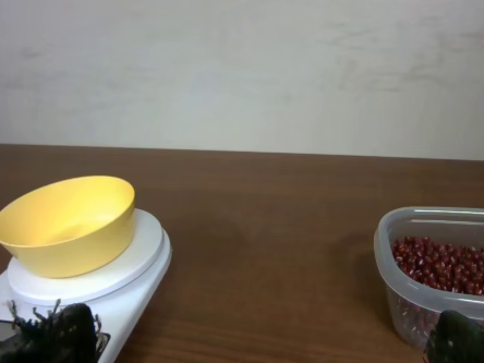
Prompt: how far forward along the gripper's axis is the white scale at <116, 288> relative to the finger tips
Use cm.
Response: 17.2 cm

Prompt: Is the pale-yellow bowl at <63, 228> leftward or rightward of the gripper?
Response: Left

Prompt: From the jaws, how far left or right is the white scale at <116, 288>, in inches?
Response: 5.2 in left

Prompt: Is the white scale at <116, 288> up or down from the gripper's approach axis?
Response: Down

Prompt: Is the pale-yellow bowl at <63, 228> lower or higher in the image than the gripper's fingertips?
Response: Higher

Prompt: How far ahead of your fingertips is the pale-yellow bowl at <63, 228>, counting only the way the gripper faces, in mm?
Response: 243 mm

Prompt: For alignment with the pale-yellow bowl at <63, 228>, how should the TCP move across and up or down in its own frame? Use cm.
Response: 21.2 cm left; 11.0 cm down

